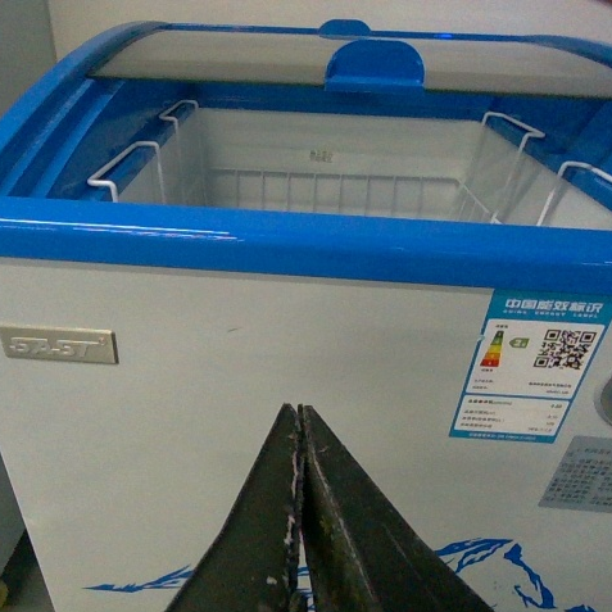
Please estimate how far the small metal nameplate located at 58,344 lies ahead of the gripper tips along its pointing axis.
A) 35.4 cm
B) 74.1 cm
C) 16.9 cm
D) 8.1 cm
C
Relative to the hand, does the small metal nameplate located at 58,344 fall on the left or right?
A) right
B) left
B
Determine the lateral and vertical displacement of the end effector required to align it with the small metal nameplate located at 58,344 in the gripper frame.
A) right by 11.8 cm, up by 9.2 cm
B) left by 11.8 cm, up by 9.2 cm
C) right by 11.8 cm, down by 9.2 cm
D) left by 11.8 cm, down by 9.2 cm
D
